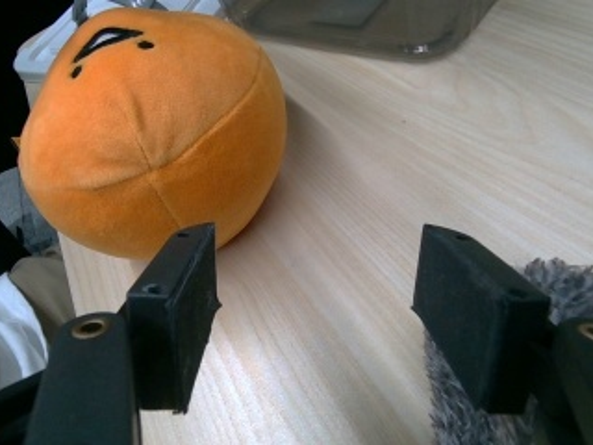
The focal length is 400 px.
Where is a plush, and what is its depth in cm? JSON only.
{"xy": [151, 152], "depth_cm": 14.2}
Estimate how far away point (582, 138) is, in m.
0.180
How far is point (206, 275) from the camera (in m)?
0.092
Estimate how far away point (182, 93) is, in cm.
14.6
